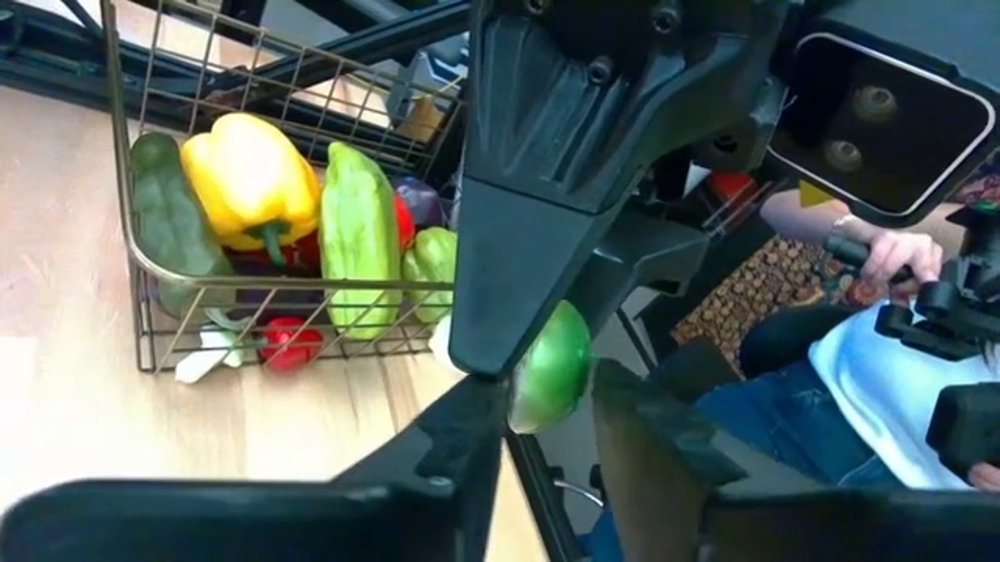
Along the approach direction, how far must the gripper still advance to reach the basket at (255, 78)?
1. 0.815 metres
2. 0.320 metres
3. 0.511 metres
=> 2. 0.320 metres
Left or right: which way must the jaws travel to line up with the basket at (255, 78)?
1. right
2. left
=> 2. left
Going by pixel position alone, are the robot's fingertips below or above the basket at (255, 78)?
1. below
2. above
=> 1. below
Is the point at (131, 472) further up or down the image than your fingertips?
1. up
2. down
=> 2. down
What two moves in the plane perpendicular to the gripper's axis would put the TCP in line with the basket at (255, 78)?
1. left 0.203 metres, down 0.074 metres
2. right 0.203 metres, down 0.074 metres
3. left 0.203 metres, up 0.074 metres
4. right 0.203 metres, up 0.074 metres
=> 3. left 0.203 metres, up 0.074 metres
